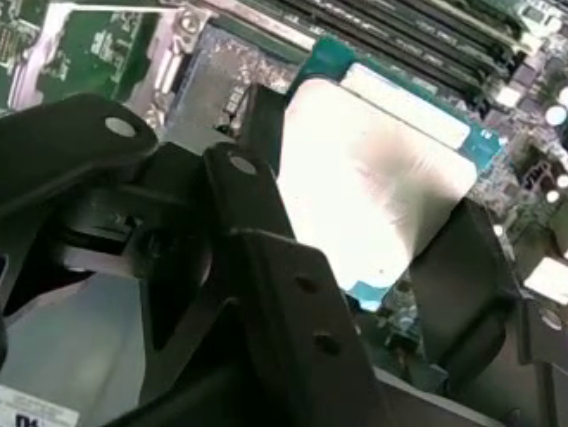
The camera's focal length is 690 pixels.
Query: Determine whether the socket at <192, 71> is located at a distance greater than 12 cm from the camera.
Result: yep
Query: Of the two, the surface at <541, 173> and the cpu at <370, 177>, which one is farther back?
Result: surface at <541, 173>
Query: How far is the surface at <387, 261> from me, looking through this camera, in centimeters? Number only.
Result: 16
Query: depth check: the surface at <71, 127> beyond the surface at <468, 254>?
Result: nope
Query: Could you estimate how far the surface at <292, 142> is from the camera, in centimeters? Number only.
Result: 14
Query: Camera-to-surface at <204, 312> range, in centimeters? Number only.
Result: 9
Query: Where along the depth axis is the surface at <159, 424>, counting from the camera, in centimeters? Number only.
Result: 7
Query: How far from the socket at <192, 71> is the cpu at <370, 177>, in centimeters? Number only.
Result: 16
